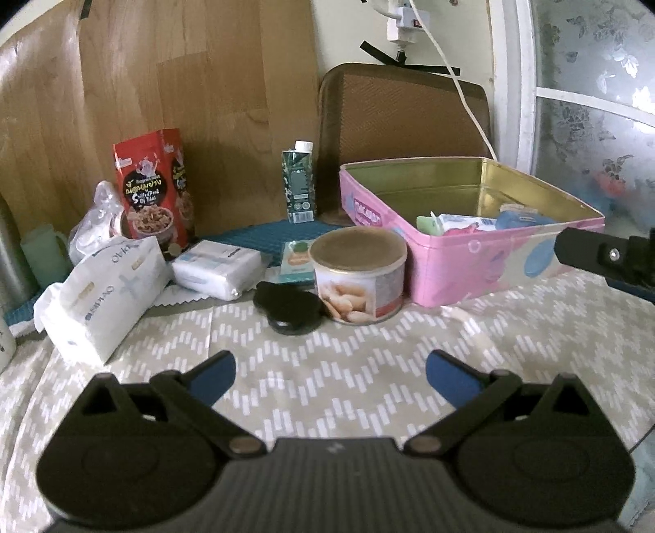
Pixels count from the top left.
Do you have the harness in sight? No.
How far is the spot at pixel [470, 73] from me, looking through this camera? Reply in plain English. The spot at pixel [470, 73] lies at roughly 479mm from the camera.
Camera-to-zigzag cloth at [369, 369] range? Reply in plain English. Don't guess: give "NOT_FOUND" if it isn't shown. The scene depth at the zigzag cloth at [369, 369] is 209mm.
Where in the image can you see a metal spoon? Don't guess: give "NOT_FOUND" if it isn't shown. NOT_FOUND
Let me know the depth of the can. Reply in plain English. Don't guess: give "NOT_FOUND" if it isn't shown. The z-distance from the camera to the can is 226mm.
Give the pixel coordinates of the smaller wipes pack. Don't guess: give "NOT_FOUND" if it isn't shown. [217, 268]
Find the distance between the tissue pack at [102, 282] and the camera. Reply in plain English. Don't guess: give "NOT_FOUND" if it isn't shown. From where the picture was taken, the tissue pack at [102, 282] is about 233mm away.
